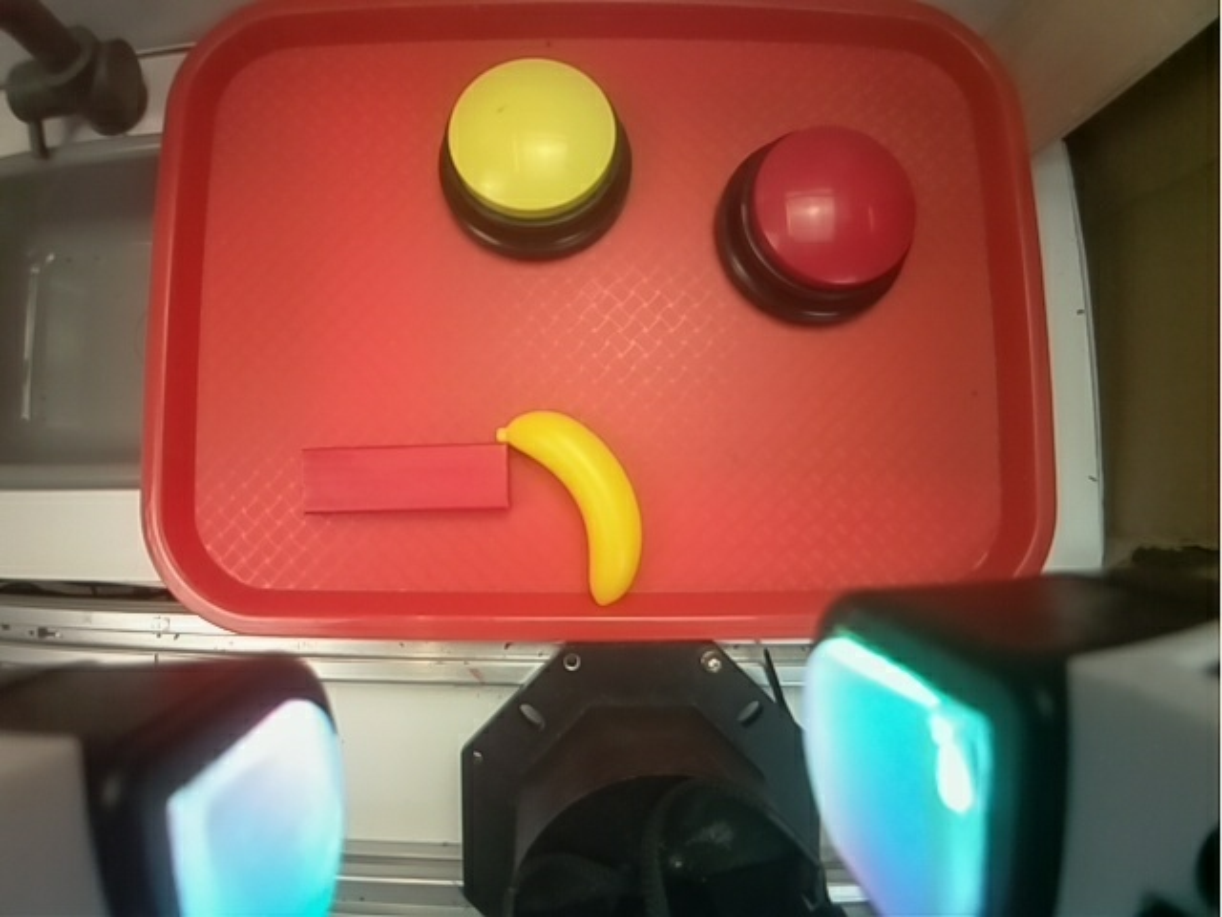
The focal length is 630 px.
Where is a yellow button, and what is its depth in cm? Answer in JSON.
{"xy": [535, 138], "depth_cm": 25.3}
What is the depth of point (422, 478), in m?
0.276
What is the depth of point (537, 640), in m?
0.271
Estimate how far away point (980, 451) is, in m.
0.285
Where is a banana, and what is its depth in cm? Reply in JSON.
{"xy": [590, 503], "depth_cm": 26.7}
